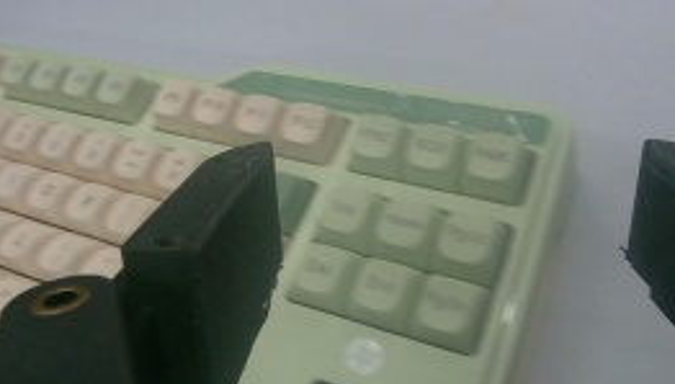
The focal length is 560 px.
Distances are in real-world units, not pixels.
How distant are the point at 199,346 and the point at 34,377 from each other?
0.02m

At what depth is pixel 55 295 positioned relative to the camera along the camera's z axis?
7.5cm

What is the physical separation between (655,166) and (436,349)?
0.256 feet

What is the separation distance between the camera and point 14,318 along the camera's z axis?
71mm

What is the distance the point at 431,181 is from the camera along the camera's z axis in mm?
167

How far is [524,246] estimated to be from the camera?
153 millimetres

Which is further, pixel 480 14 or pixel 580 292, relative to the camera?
pixel 480 14

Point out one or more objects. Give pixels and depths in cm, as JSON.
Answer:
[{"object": "keyboard", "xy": [130, 171], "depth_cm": 20.4}]

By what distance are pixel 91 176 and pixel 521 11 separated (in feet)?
0.64

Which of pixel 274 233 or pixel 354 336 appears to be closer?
pixel 274 233

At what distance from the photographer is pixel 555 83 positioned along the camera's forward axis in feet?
0.72

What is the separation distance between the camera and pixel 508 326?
5.63 inches

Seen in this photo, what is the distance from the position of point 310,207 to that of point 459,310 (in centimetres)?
5.9

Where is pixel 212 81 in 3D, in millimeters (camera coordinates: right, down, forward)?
(-48, -44, 228)

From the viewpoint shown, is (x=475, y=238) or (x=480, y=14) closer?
(x=475, y=238)

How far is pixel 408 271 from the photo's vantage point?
0.15 meters

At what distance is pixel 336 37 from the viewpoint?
0.907 ft

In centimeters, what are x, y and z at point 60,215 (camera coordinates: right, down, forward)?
(-9.3, 0.8, 20.6)
